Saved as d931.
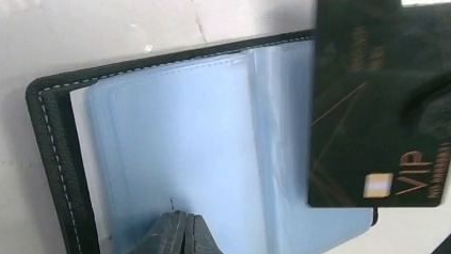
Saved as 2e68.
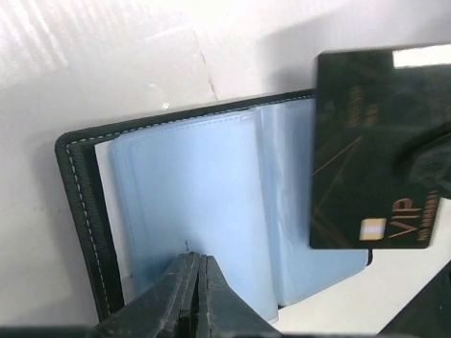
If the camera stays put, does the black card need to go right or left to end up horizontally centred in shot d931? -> Left.
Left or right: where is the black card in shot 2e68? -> Right.
